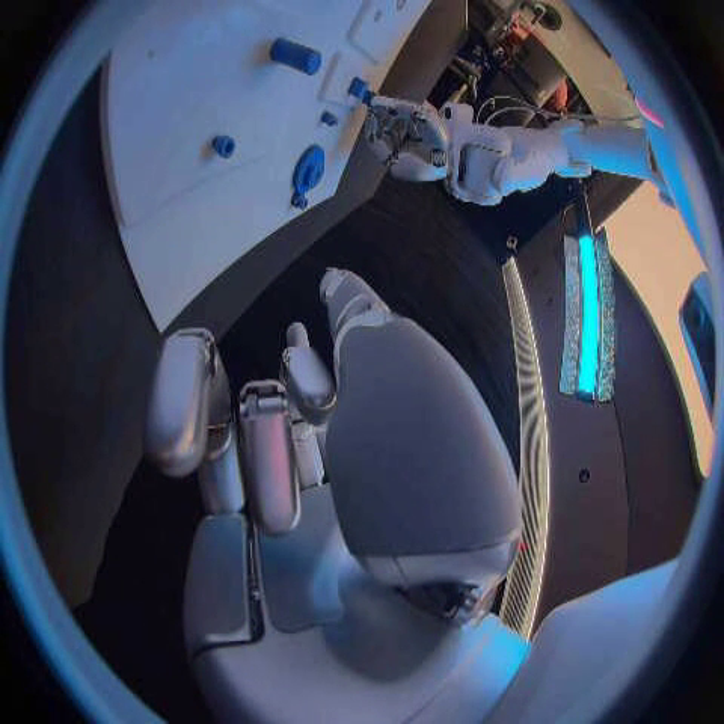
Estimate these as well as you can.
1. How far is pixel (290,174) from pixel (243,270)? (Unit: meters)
0.131 m
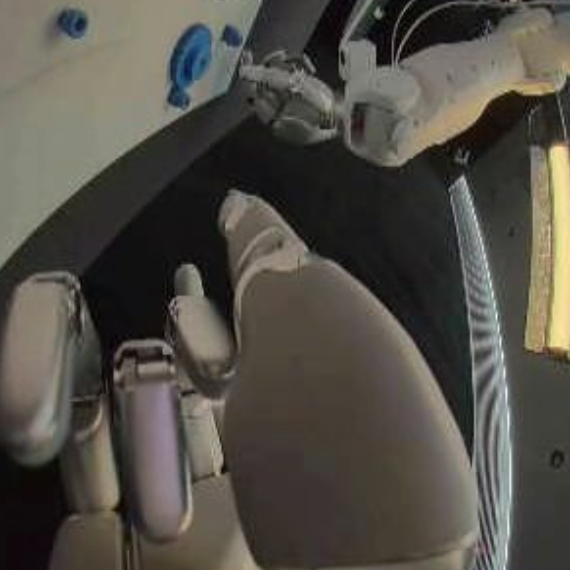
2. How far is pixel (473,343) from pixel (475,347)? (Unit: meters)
0.032 m
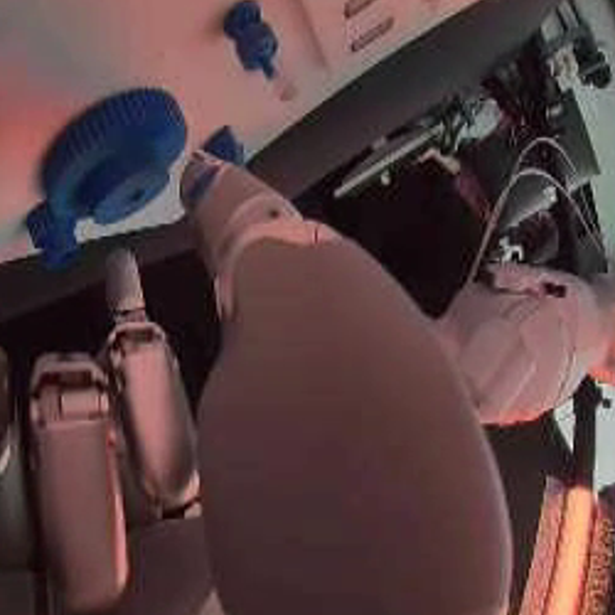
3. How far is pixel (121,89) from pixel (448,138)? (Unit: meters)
1.490 m
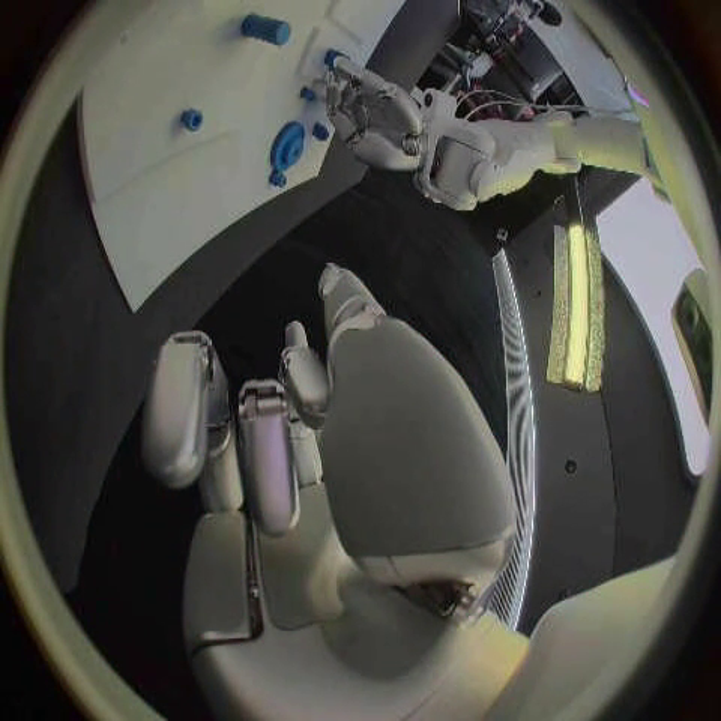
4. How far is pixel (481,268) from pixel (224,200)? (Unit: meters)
2.549 m
